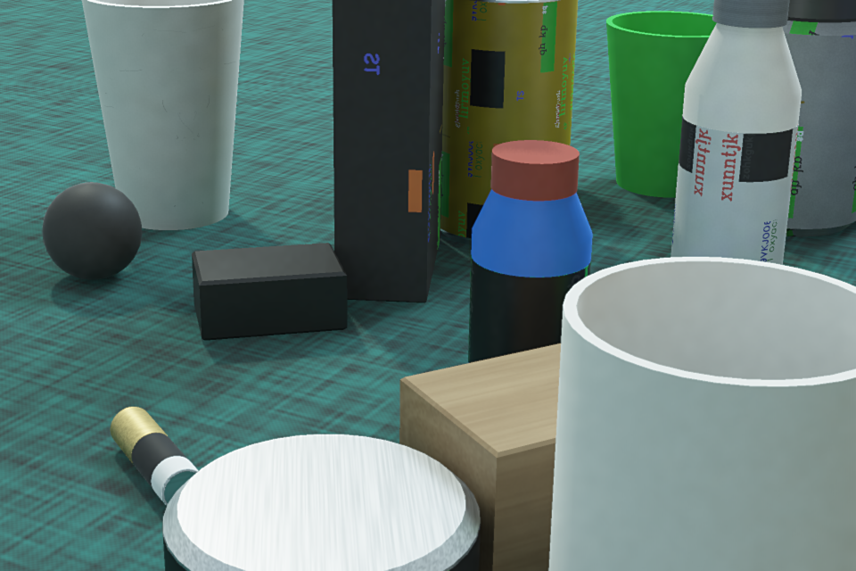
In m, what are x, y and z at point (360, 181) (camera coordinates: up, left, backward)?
(0.043, 0.028, -0.589)

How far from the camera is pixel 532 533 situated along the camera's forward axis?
15.54 inches

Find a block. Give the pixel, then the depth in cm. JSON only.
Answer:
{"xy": [268, 291], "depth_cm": 56.3}

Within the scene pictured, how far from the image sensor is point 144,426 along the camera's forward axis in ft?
1.523

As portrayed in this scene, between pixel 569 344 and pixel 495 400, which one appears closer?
pixel 569 344

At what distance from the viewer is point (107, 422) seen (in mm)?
498

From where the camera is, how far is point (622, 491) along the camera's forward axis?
0.311 m

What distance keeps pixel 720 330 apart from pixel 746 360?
0.011 metres

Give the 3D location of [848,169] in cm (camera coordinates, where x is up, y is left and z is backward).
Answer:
(5.6, -20.3, -68.4)

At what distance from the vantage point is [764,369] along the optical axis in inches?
14.37

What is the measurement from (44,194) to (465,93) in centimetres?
24.1

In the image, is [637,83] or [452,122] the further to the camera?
[637,83]

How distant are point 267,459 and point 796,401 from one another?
16.5 centimetres

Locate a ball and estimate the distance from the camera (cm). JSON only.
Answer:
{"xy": [92, 231], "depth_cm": 60.2}

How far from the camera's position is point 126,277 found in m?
0.630

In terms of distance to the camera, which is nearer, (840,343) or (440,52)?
(840,343)

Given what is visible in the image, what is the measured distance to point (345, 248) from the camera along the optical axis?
1.970ft

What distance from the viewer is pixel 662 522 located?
30.7cm

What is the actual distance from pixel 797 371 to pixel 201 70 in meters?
0.382
